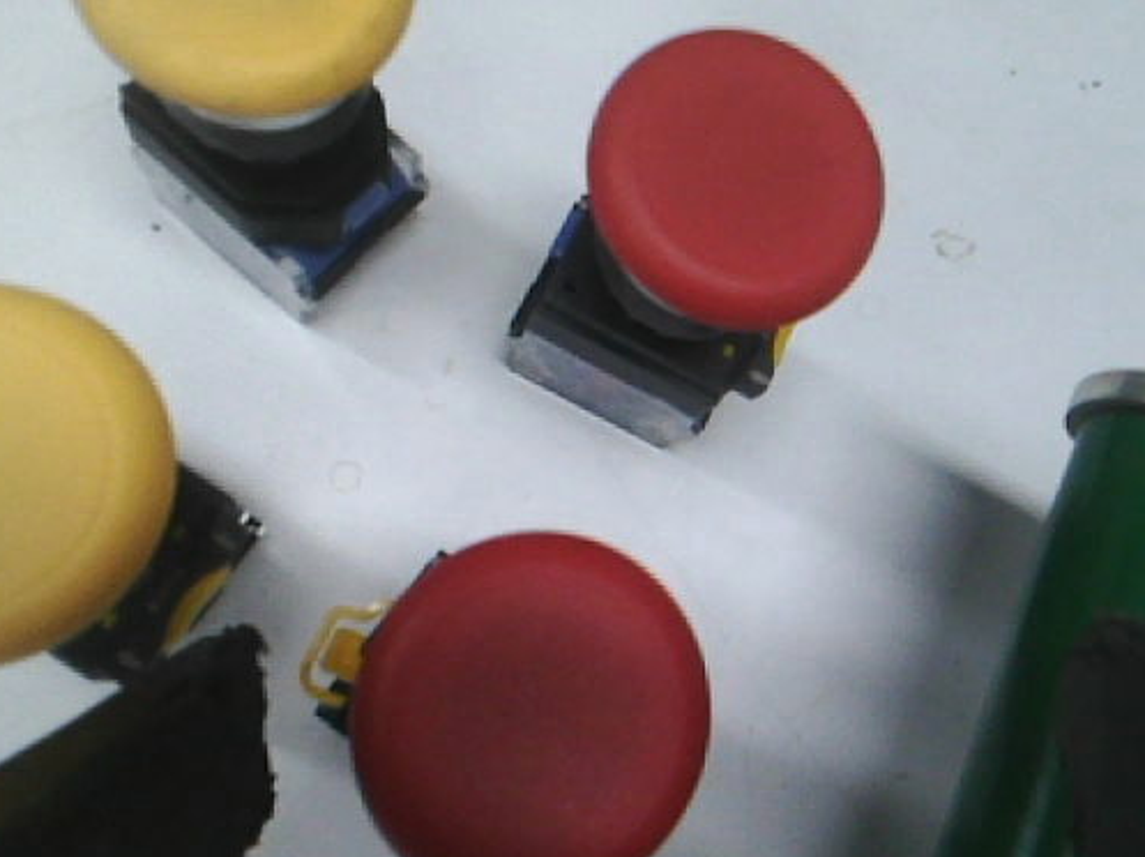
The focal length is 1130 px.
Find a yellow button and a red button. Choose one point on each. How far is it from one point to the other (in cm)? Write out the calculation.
Yellow button: at (51, 431), depth ≈ 11.4 cm
Red button: at (533, 703), depth ≈ 11.9 cm
Difference in the image plane ≈ 5.5 cm
Depth difference = 11.9 - 11.4 = 0.5 cm
Total distance = √(difference in the image plane² + depth difference²) = √(5.5² + 0.5²) = 5.5 cm
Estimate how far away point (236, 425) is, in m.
0.19
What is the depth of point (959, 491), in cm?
22.2
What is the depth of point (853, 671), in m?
0.21
